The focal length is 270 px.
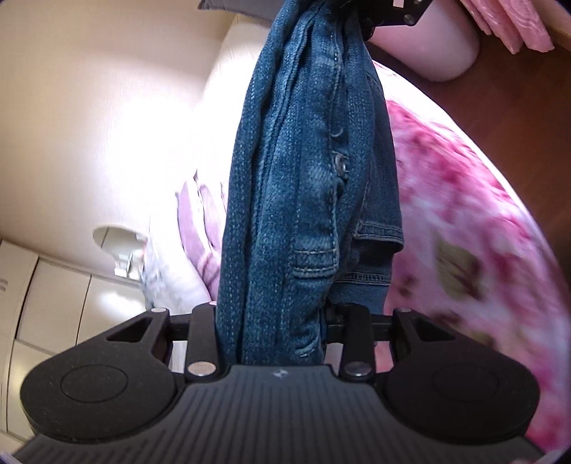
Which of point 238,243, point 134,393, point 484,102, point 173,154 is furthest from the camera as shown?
point 173,154

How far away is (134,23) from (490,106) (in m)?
1.58

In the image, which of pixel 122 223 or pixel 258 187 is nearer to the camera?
pixel 258 187

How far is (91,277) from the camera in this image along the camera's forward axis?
197.7 cm

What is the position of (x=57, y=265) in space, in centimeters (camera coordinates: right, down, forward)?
(-213.0, 35.4, 182.1)

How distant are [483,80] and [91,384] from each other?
124.7 centimetres

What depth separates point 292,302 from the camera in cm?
8.4

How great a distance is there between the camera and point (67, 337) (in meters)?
1.50

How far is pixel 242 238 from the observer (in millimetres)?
84

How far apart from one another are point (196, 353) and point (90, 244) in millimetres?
2537

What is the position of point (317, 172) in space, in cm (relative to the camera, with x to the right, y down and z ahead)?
(1.2, -1.9, 8.7)

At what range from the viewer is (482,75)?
700 mm

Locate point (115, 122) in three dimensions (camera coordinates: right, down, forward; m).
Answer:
(-0.951, -0.604, 1.210)

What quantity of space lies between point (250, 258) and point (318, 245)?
0.02m

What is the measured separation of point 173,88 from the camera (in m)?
1.10

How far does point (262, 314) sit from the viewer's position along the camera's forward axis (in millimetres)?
82

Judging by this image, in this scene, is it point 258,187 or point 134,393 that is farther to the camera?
point 258,187

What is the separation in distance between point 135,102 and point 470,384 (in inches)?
60.99

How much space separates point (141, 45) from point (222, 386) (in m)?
1.43

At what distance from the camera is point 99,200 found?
5.275 ft

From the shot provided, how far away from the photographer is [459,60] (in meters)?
0.69

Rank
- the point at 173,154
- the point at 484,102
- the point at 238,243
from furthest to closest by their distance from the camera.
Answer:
the point at 173,154 → the point at 484,102 → the point at 238,243

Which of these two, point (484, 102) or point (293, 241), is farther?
point (484, 102)
